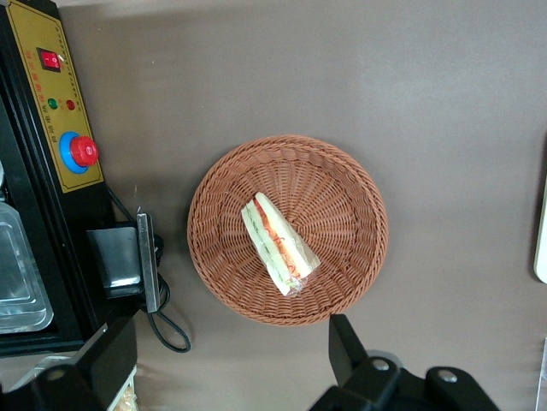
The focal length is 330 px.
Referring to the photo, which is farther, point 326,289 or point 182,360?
point 182,360

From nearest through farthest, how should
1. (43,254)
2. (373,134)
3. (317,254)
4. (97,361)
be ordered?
1. (97,361)
2. (43,254)
3. (373,134)
4. (317,254)

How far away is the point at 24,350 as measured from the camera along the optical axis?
1.530 ft

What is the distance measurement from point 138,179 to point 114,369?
1.478 ft

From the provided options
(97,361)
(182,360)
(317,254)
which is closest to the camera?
(97,361)

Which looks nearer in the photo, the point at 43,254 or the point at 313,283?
the point at 43,254

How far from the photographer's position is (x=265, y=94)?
0.486 meters

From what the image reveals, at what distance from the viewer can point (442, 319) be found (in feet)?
1.854

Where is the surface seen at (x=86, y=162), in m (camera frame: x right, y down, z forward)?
(-0.259, -0.065, 0.452)

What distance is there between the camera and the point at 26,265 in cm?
43.9

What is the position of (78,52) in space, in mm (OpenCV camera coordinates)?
(-292, -232, 486)

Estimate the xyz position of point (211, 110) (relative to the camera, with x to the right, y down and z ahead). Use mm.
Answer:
(-97, -150, 497)

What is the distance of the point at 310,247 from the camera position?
52.7cm

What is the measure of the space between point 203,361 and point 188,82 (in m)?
0.486

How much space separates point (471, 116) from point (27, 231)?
617 millimetres

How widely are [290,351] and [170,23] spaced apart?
56.5 cm

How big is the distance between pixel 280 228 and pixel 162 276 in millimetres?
252

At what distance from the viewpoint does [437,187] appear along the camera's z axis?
508 mm

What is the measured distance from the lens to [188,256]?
56.0 centimetres

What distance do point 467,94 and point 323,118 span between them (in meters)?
0.206

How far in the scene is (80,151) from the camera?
1.451 ft

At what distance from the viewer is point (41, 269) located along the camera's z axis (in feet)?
1.382

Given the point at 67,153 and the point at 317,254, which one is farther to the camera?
the point at 317,254
